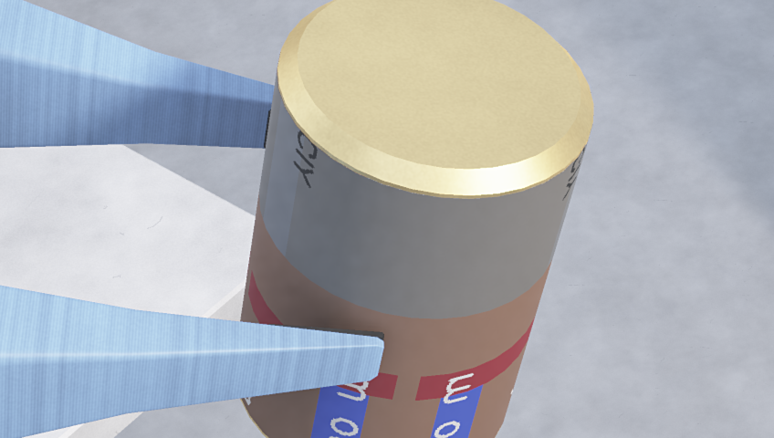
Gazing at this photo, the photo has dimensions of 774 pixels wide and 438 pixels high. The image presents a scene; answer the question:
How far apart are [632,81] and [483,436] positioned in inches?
75.55

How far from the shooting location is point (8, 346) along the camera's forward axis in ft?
1.340

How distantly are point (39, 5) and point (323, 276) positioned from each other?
2287 mm

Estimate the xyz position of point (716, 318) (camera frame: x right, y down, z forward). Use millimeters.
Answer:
(359, 109, 2061)

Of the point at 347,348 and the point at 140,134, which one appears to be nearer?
the point at 347,348

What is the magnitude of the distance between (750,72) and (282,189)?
1984 mm

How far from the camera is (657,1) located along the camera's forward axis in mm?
2484

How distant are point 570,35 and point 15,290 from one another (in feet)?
6.807

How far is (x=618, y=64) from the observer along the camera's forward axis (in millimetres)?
2399

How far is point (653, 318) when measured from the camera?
6.800 ft

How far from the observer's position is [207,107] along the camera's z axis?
0.491m

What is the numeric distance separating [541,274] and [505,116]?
0.046 meters

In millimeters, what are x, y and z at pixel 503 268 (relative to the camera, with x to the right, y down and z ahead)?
(27, 11, 435)

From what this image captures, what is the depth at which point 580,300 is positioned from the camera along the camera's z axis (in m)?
2.107

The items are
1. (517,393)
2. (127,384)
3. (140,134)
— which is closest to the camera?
(127,384)

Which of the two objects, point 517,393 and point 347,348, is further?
point 517,393

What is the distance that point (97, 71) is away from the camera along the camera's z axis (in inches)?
18.99

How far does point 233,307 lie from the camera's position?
0.986m

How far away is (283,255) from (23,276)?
1.931 ft

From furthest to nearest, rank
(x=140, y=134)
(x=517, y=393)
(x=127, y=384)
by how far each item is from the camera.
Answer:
(x=517, y=393) → (x=140, y=134) → (x=127, y=384)

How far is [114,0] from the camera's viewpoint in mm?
2639

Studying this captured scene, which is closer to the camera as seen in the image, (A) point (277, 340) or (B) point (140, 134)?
(A) point (277, 340)

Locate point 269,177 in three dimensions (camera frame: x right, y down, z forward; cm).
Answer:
(-2.7, -1.0, 44.4)
